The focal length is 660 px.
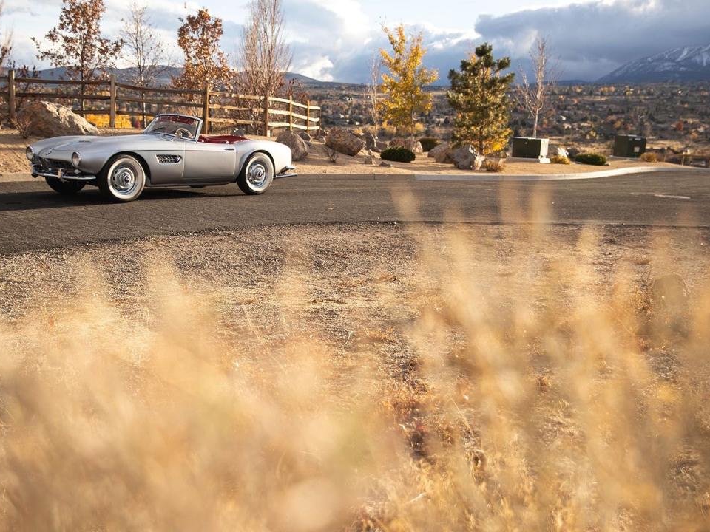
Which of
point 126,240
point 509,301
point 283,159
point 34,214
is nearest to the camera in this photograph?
point 509,301

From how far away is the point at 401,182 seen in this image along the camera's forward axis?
17106 millimetres

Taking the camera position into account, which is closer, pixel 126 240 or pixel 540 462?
pixel 540 462

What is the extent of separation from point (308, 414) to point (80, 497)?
1225mm

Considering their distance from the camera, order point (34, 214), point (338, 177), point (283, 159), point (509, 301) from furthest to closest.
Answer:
point (338, 177) → point (283, 159) → point (34, 214) → point (509, 301)

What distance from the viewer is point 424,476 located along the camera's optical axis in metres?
2.97

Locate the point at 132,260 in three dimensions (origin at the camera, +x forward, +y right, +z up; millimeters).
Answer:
(6780, -2343, 59)

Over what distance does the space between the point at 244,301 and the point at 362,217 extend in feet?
16.4

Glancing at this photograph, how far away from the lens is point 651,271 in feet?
24.0

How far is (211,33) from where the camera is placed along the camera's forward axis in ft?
123

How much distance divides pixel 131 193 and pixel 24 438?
7.65 meters

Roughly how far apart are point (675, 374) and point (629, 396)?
588mm

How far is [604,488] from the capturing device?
9.70ft

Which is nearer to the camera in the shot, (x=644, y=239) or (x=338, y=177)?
(x=644, y=239)

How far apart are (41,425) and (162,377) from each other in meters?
0.77

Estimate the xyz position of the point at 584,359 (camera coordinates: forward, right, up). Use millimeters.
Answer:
(4539, 1535, -628)

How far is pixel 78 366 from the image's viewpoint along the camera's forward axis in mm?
3931

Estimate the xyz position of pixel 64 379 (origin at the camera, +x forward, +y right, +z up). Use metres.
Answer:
(3.76, -1.70, -0.67)

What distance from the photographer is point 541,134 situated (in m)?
59.1

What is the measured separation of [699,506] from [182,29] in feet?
128

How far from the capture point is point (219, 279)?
20.5ft

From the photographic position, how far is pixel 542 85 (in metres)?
45.9

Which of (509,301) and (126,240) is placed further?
(126,240)
